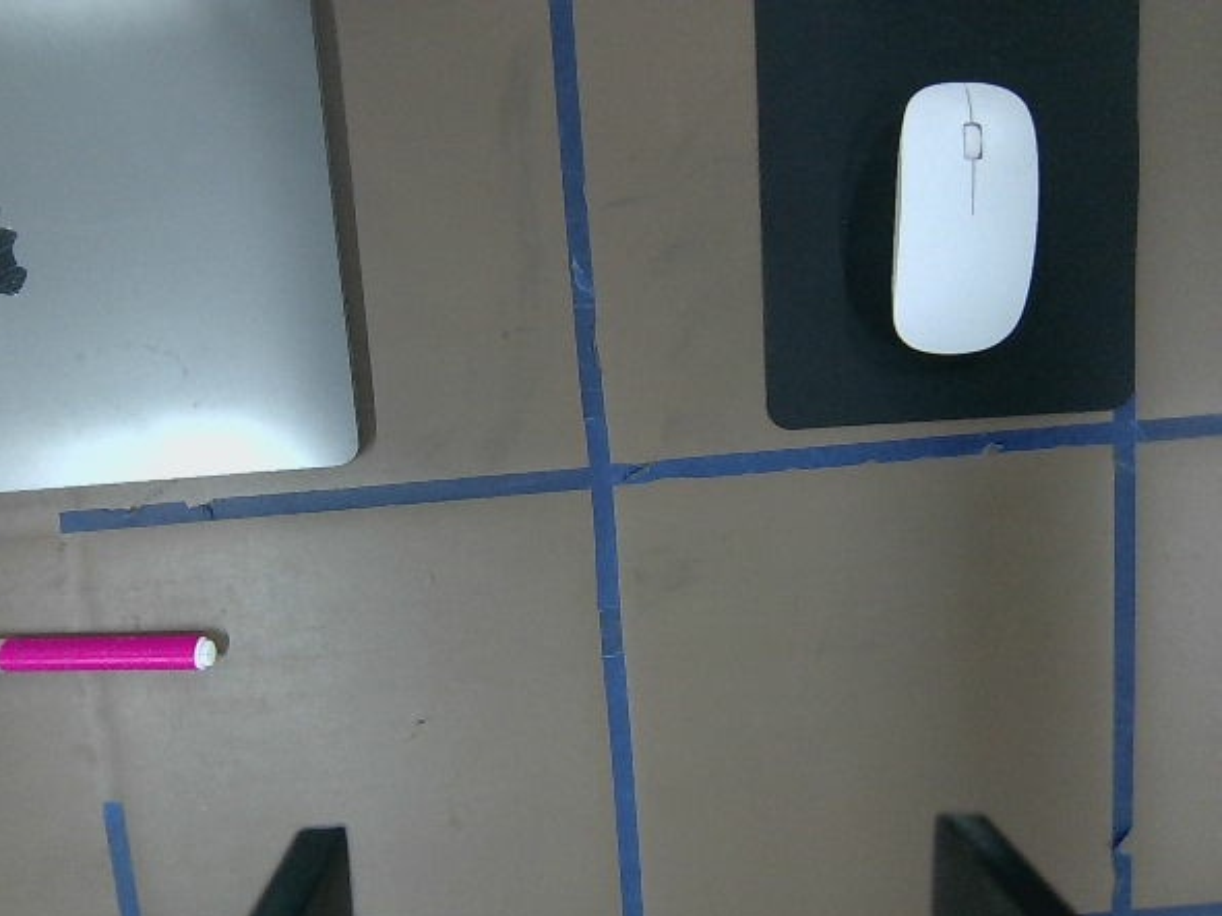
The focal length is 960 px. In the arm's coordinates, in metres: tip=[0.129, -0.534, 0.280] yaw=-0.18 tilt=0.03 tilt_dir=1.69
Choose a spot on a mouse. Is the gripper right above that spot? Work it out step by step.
Mouse: at (966, 166)
Going straight down, the gripper lands at: (599, 573)
Offset right in the picture: about 0.154 m
Offset up in the picture: about 0.171 m
Picture right, in the arm's axes = (cos(yaw), sin(yaw)) = (cos(-0.18), sin(-0.18)) = (0.984, -0.179)
Picture up, in the arm's axes = (-sin(yaw), cos(yaw)) = (0.179, 0.984)
Move = offset right * picture right + offset up * picture up = 0.154 * (0.984, -0.179) + 0.171 * (0.179, 0.984) = (0.182, 0.141) m
New position = tip + move = (0.129, -0.534) + (0.182, 0.141) = (0.311, -0.393) m
Length of the move = sqrt(0.182^2 + 0.141^2) = 0.230 m
Lined up (within 0.02 m)? 0.230 >= 0.02, so no
